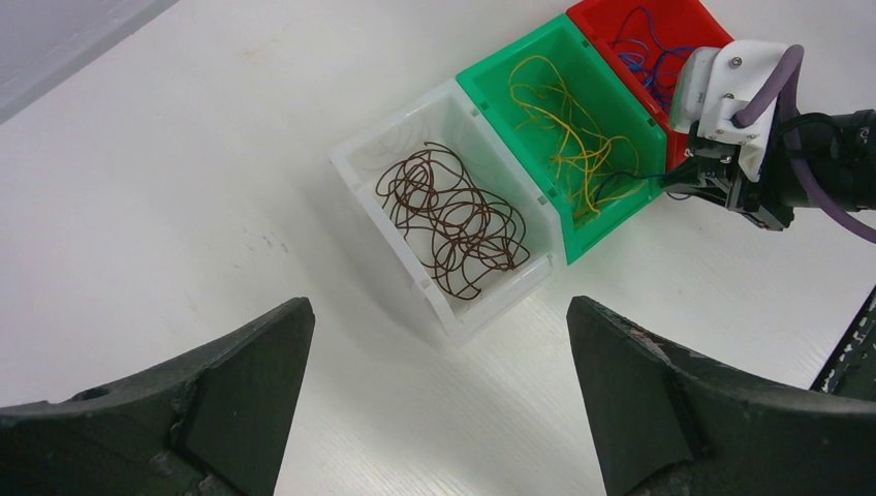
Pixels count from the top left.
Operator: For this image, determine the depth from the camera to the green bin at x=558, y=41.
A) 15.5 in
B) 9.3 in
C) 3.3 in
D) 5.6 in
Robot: A) 15.5 in
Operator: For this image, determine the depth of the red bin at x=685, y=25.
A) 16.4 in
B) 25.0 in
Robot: A) 16.4 in
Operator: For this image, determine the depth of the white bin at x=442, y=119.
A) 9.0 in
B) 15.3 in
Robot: B) 15.3 in
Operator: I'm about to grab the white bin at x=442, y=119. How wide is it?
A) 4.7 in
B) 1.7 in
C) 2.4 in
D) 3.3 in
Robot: A) 4.7 in
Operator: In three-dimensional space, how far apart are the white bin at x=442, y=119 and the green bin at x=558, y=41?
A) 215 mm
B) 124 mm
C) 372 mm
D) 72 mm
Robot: B) 124 mm
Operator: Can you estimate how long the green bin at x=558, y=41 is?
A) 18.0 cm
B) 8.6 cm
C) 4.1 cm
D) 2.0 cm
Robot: A) 18.0 cm
